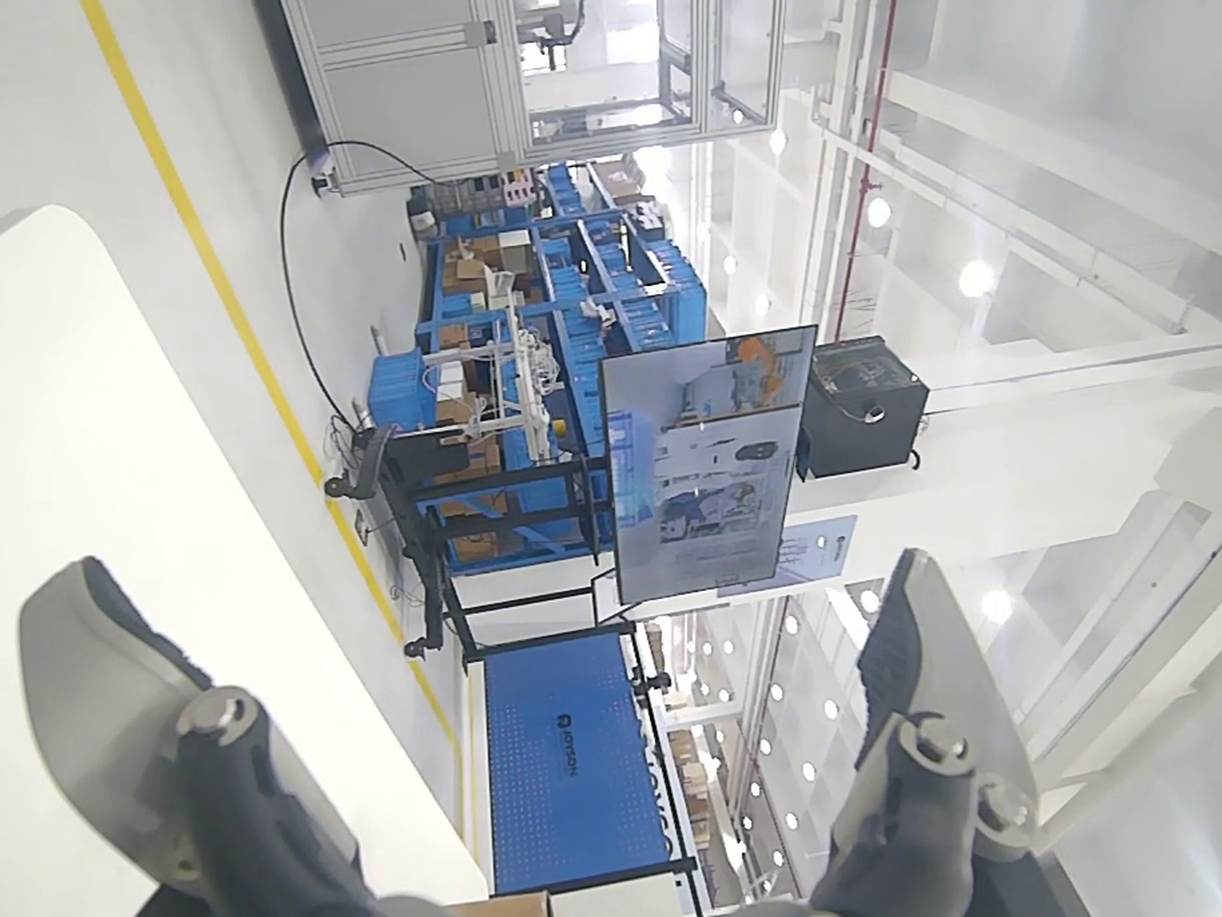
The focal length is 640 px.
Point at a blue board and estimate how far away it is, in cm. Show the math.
Position in the image: (567, 755)
Endpoints: (537, 647), (584, 879)
Apparent span = √((584 - 537)² + (879 - 647)²) = 237 px
Physical span ≈ 144.9 cm
Depth = focal length × physical span / apparent span = 640 × 144.9 / 237 = 391.3 cm
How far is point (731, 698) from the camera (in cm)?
633.6
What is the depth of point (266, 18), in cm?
227.7
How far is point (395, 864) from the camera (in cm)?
58.3
